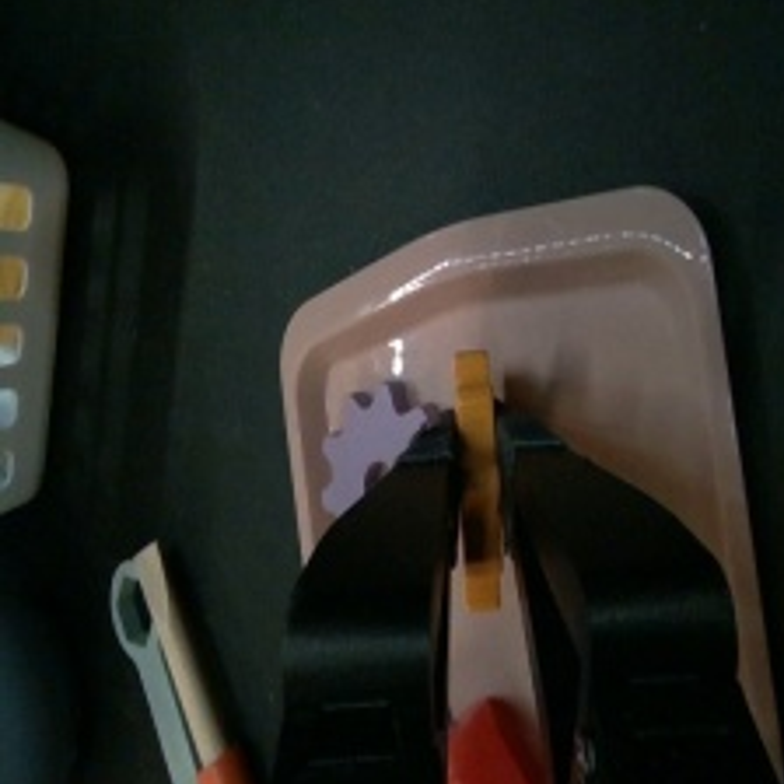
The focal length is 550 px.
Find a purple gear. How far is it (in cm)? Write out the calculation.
Location: (365, 446)
Endpoints: (329, 476), (407, 391)
Span in pixels = sqrt((407 - 329)**2 + (476 - 391)**2) = 115 px
True span ~ 4.1 cm
Distance = focal length * true span / span in pixels = 550 * 4.1 / 115 = 19.6 cm
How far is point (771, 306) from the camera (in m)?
0.135
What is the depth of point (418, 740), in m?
0.069
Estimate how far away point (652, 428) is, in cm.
15.0
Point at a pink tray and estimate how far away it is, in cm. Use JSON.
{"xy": [561, 306], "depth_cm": 16.2}
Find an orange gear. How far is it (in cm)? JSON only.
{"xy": [467, 481], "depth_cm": 12.7}
